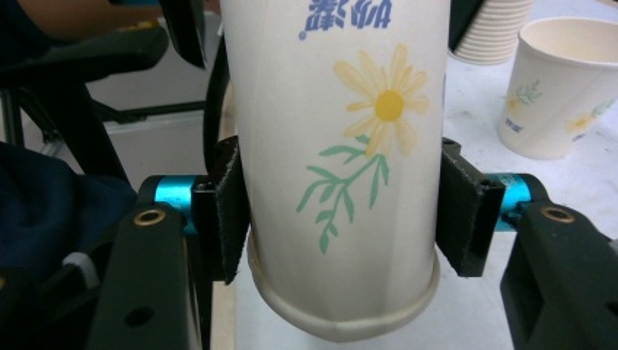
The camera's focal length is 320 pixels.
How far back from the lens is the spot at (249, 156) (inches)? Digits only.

3.2

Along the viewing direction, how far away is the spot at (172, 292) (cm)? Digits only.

5.3

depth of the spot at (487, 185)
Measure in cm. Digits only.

7.6

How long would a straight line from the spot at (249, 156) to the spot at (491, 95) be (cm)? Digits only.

29.8

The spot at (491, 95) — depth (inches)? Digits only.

11.8

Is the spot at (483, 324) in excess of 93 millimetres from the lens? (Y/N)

Y.

